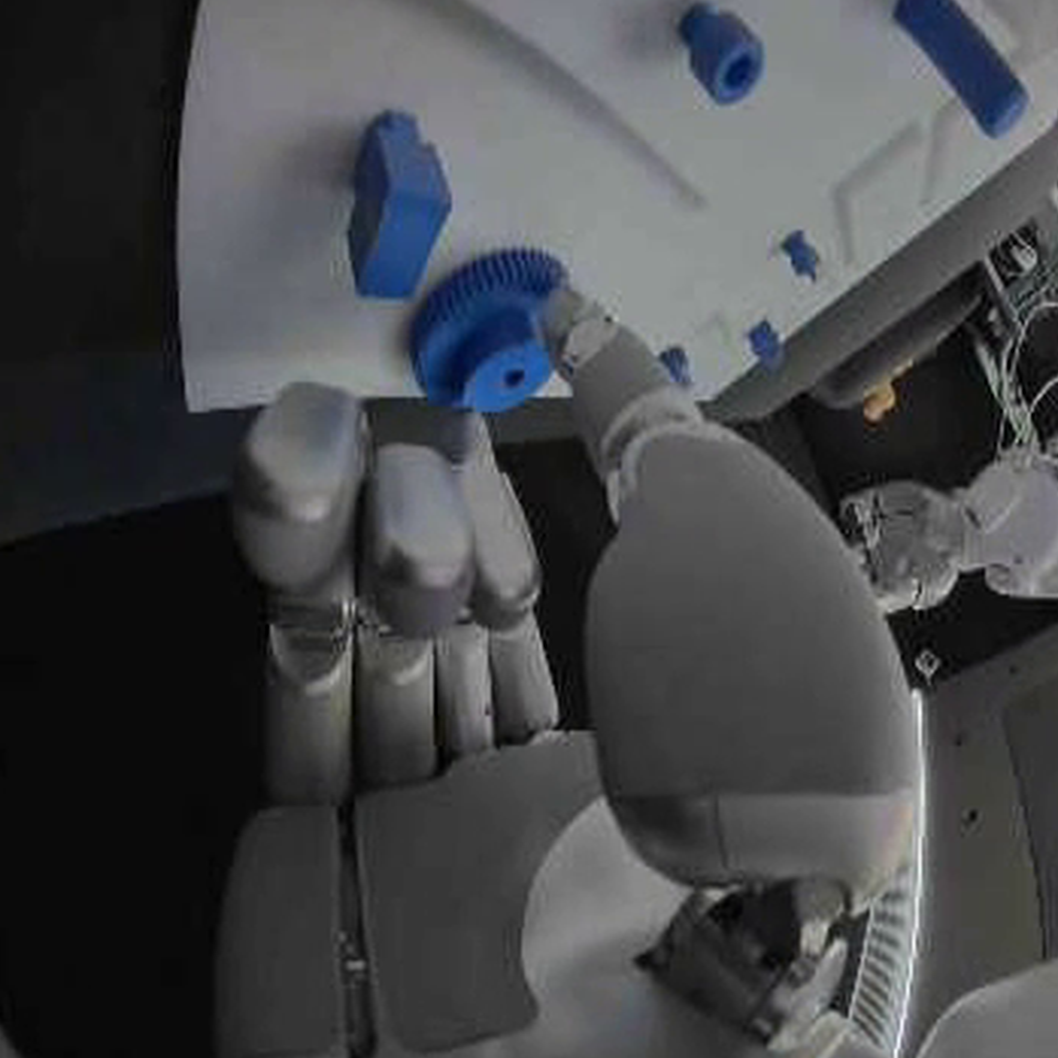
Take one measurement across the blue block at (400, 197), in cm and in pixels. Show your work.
Actual span: about 3.0 cm
Opposite edges: (391, 302), (408, 118)
Span in pixels = sqrt((408 - 391)^2 + (302 - 118)^2) = 185 px
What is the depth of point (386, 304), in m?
0.109
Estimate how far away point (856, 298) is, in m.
0.330
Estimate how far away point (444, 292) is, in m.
0.112
